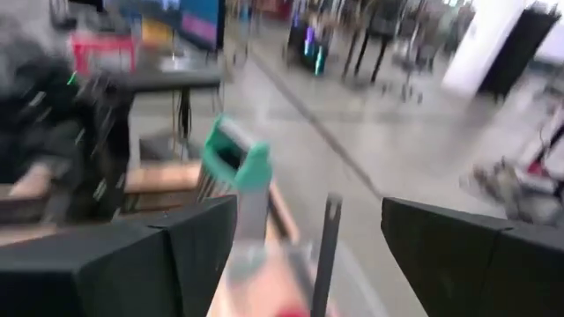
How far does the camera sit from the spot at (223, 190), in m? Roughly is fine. 0.4
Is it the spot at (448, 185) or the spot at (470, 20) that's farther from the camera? spot at (470, 20)
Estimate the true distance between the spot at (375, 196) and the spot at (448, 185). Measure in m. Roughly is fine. 0.9
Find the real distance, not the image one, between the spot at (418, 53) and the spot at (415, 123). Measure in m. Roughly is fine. 1.5
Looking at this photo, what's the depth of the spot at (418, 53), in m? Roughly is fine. 4.6
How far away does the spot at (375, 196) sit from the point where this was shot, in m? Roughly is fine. 2.3
